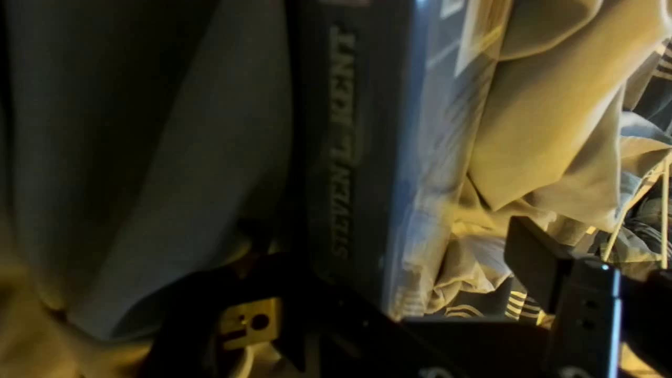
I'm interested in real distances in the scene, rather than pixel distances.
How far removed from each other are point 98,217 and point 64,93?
0.028 meters

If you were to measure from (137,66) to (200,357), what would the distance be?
0.204 feet

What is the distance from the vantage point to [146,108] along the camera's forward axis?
0.270ft

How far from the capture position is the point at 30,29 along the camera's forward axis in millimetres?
66

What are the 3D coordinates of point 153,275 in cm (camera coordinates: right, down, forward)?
(-4.4, 2.0, 9.2)

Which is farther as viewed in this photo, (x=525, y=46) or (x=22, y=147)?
(x=525, y=46)

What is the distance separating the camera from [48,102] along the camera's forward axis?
0.073 m

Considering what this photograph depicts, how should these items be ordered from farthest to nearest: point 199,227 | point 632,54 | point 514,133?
1. point 514,133
2. point 632,54
3. point 199,227

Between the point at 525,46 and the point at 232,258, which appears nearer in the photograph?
the point at 232,258

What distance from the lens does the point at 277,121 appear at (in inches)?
3.47

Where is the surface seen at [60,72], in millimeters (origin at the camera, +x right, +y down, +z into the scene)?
(-52, -22, 72)

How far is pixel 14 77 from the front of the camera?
6.8cm

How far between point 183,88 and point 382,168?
0.150 ft

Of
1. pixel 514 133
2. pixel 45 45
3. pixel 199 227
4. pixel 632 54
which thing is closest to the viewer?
pixel 45 45

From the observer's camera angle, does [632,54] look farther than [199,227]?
Yes

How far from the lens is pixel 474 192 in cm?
20.2

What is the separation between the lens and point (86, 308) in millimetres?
91

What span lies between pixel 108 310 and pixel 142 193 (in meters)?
0.030

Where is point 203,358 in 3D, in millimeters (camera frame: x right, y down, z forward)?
(-29, 36, 82)

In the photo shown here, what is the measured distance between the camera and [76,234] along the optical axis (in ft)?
0.283

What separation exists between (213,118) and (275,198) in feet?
0.095

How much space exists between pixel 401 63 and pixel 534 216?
18.7cm

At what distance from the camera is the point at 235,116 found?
84 mm
